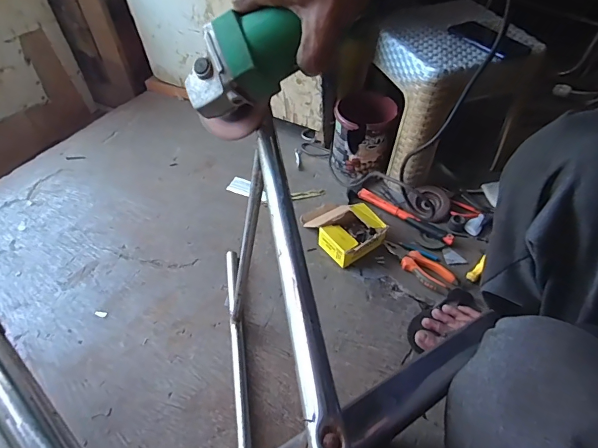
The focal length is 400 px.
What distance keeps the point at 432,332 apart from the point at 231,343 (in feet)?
1.130

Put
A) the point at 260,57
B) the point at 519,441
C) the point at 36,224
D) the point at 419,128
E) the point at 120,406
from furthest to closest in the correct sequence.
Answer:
the point at 36,224 → the point at 419,128 → the point at 120,406 → the point at 260,57 → the point at 519,441

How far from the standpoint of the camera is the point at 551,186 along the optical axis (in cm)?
33.5

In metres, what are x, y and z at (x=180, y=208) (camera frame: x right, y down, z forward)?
(-0.272, -0.036, 0.910)

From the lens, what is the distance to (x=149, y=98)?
120.3 cm

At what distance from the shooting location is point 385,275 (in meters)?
0.779

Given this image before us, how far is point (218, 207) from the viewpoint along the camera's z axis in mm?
903

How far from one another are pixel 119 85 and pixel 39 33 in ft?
0.819

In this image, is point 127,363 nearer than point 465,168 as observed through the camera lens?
Yes

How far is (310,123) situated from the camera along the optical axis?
1.002 meters

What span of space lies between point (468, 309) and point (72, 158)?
1002mm

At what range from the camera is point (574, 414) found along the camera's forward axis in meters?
0.207

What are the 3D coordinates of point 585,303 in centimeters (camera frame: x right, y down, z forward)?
(27.0, 7.5, 37.3)

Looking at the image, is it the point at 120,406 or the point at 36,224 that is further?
the point at 36,224

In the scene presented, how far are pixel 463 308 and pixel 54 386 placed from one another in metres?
0.712

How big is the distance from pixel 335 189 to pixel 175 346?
0.488 metres

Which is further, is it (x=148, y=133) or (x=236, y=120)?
(x=148, y=133)

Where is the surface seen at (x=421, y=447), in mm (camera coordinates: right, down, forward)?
(179, 327, 579)

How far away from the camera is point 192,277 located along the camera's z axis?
0.788 metres

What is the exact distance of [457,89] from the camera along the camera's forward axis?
75.3 centimetres

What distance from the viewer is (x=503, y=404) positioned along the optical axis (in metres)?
0.226

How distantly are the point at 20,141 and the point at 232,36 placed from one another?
118.2 cm

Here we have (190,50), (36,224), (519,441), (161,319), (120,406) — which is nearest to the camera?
(519,441)
